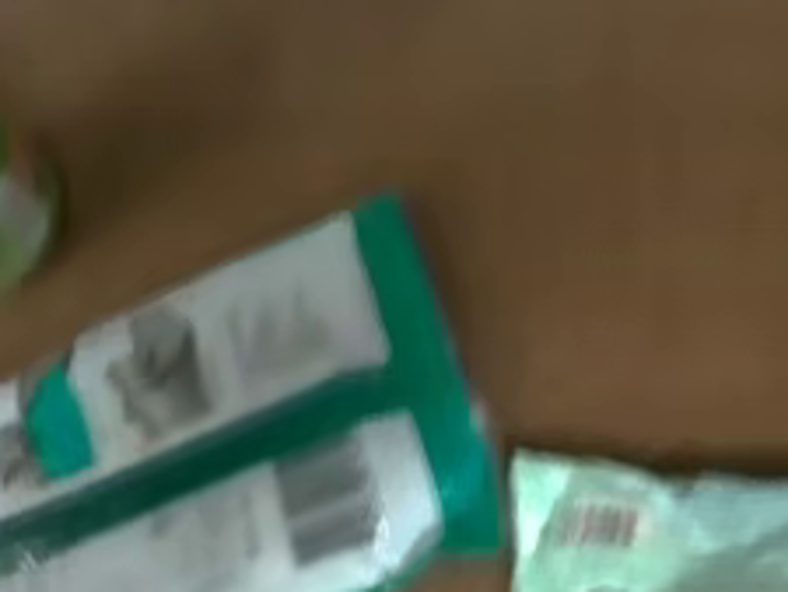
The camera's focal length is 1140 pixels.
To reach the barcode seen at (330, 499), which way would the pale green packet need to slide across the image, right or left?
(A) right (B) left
B

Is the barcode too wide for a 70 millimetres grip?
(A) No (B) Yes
A

